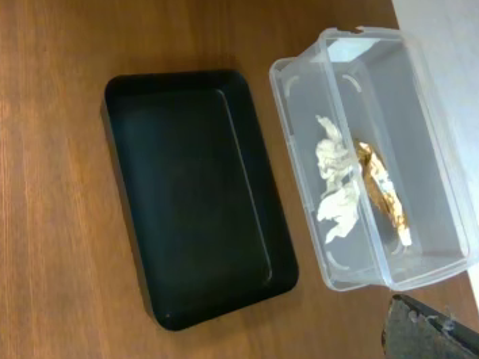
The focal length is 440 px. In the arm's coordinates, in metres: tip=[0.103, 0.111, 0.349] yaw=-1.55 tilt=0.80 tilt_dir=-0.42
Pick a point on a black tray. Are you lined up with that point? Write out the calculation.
Black tray: at (211, 241)
Where the gripper would land if lowered vertically: (18, 288)
Offset right in the image ≈ 0.207 m
Offset up in the image ≈ 0.053 m
Image right, in the arm's axes = (cos(yaw), sin(yaw)) = (cos(-1.55), sin(-1.55)) = (0.021, -1.000)
Image up, in the arm's axes = (-sin(yaw), cos(yaw)) = (1.000, 0.021)
Move = offset right × image right + offset up × image up = 0.207 × (0.021, -1.000) + 0.053 × (1.000, 0.021) = (0.057, -0.206) m
New position = tip + move = (0.103, 0.111) + (0.057, -0.206) = (0.160, -0.095) m
Distance to move = √(0.057² + (-0.206)²) = 0.214 m
Lined up (within 0.02 m)? 0.214 ≥ 0.02, so no
